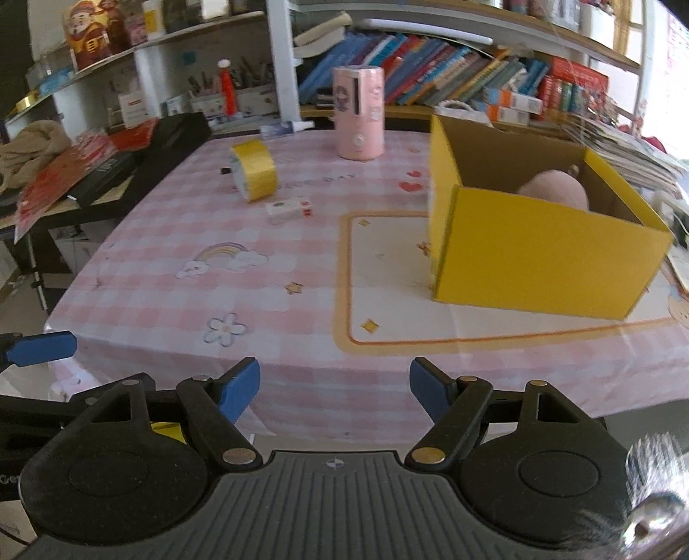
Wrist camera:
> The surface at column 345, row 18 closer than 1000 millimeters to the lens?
yes
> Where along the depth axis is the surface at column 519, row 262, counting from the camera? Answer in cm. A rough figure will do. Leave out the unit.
23
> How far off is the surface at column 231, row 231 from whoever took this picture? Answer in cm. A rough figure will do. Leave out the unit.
38
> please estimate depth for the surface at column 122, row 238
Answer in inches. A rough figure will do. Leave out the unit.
16
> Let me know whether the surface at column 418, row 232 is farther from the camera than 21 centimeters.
yes
